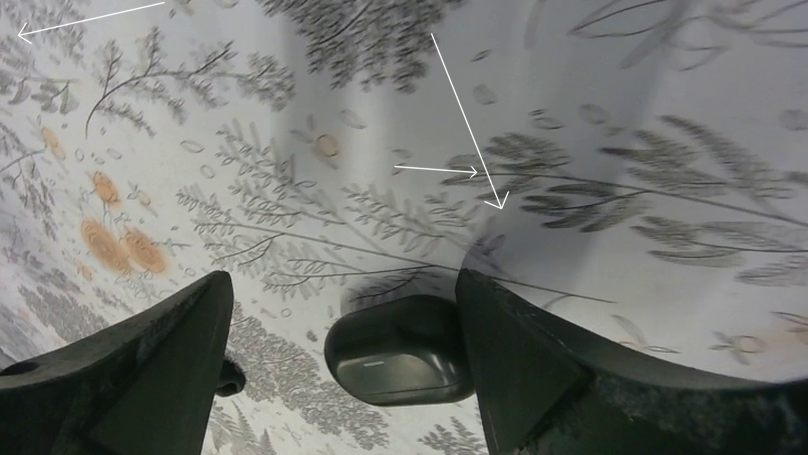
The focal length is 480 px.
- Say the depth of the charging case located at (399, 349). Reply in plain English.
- The charging case located at (399, 349) sits about 0.153 metres away.
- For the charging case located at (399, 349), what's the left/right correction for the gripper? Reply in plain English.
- I'd say 0.018 metres right.
